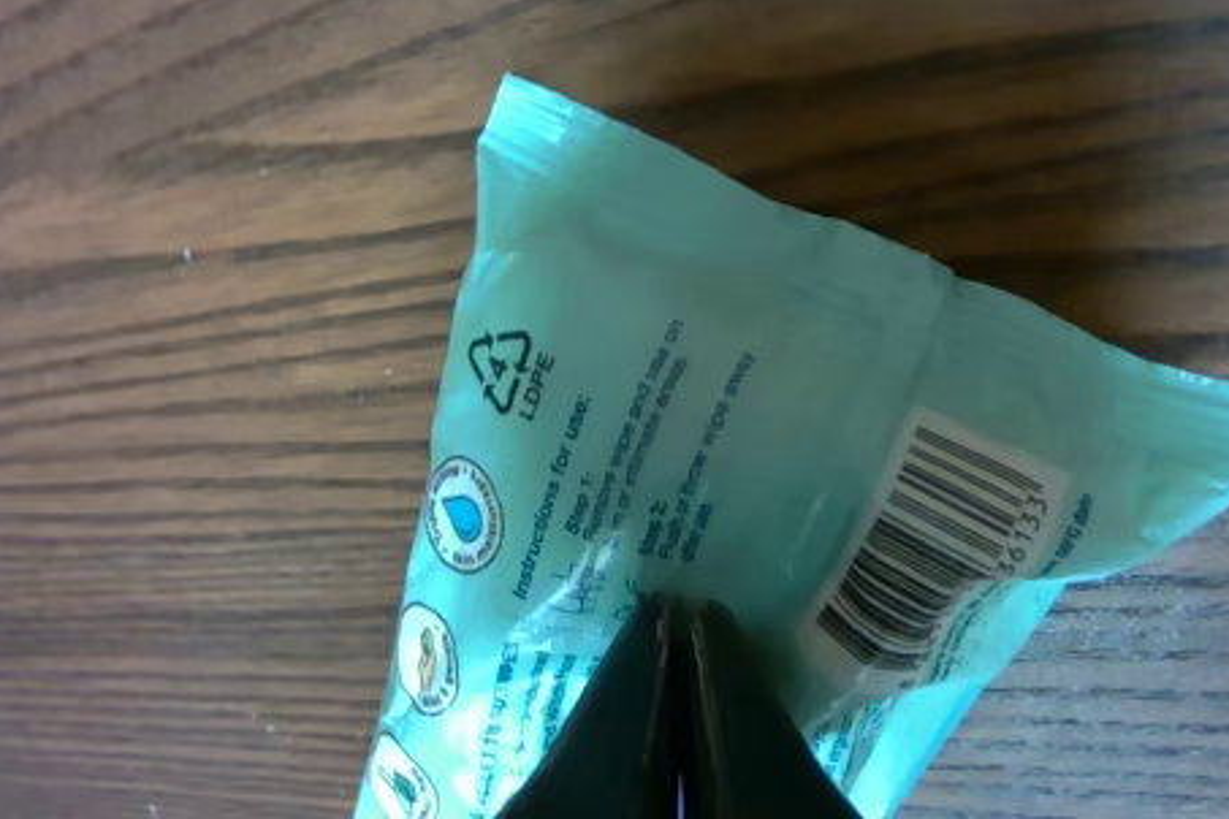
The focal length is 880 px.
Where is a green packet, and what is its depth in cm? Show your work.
Position in the image: (769, 424)
Endpoints: (431, 446), (1109, 572)
Size in the image = sqrt((1109 - 431)^2 + (572 - 446)^2) = 690 px
Real size ≈ 7.5 cm
Distance = focal length * real size / size in the image = 880 * 7.5 / 690 = 9.6 cm
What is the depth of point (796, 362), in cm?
9.0
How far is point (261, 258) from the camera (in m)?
0.120
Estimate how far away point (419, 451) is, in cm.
12.4
